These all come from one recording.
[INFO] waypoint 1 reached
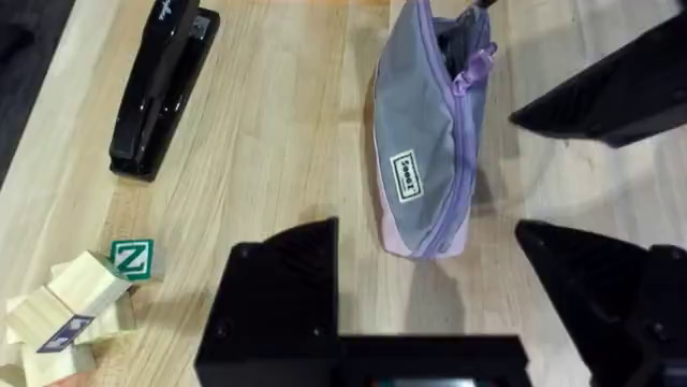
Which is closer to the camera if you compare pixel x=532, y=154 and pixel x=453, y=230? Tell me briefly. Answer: Pixel x=453, y=230 is in front.
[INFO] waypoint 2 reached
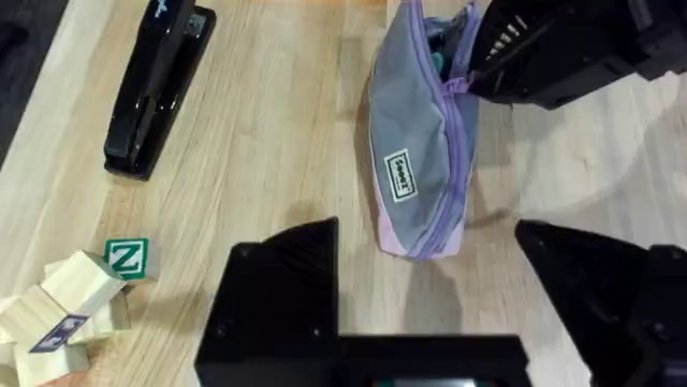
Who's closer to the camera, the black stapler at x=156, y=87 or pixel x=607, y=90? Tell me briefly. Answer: The black stapler at x=156, y=87 sits closer.
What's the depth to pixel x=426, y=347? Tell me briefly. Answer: The camera is 3.7 inches from pixel x=426, y=347.
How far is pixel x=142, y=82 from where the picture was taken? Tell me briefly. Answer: The camera is 12.1 inches from pixel x=142, y=82.
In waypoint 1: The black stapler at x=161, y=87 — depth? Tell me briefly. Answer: The camera is 12.9 inches from the black stapler at x=161, y=87.
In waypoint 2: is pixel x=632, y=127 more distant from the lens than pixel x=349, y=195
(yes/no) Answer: Yes
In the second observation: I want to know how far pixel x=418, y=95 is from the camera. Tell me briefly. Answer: The depth is 11.6 inches.
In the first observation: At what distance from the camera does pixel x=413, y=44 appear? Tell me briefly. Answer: Maybe 11.9 inches.
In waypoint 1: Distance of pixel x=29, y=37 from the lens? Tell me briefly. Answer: Close to 49.2 inches.
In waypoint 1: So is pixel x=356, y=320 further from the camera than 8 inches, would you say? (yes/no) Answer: Yes
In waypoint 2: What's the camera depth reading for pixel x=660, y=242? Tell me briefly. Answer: Close to 15.2 inches.
